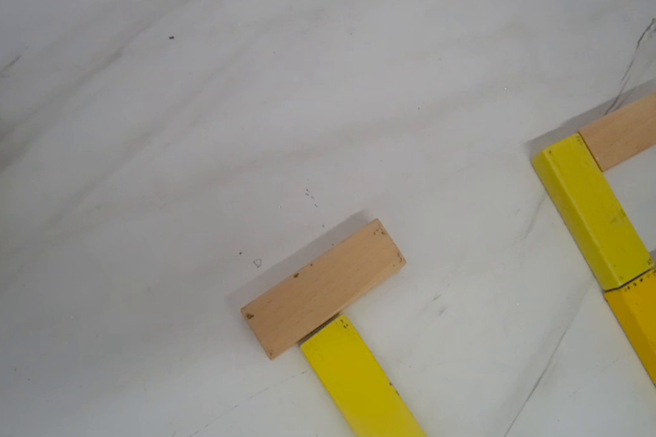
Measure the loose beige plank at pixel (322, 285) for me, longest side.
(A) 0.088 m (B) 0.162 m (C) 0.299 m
A
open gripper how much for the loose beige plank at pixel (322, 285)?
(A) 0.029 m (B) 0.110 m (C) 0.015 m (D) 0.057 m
A
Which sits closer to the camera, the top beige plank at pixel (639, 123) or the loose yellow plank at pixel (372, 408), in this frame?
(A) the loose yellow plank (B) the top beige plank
A
